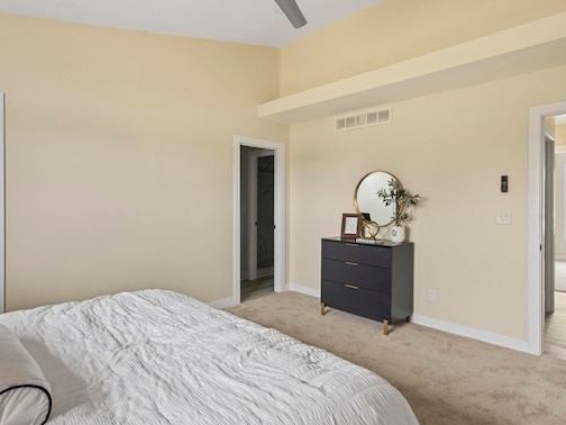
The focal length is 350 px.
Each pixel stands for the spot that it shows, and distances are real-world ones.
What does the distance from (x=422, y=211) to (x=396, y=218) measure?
270 millimetres

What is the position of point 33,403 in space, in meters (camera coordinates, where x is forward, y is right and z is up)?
(1.08, -0.73, -0.56)

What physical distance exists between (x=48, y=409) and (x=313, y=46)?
4376mm

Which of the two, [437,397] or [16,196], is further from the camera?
[16,196]

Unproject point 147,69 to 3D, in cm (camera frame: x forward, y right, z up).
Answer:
(358, -136, 145)

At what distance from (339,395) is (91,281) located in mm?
2855

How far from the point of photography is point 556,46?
2356 millimetres

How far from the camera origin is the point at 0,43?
283 centimetres

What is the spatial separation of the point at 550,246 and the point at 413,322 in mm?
1829

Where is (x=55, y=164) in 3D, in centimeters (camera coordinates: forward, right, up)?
(311, -195, 41)

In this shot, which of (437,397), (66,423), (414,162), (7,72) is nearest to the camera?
(66,423)

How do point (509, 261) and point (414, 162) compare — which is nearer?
point (509, 261)

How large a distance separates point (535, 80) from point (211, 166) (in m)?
3.24

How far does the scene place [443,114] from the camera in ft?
11.2

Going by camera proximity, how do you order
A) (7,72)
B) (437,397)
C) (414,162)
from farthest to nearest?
(414,162) → (7,72) → (437,397)

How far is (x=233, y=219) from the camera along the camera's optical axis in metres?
4.29

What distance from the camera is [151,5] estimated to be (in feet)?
9.77

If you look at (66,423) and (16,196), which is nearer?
(66,423)

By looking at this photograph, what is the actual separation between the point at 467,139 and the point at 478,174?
35 centimetres

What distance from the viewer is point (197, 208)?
4.00 meters

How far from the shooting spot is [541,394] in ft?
7.46

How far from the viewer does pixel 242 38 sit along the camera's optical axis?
4100 mm

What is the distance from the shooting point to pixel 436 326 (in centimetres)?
352
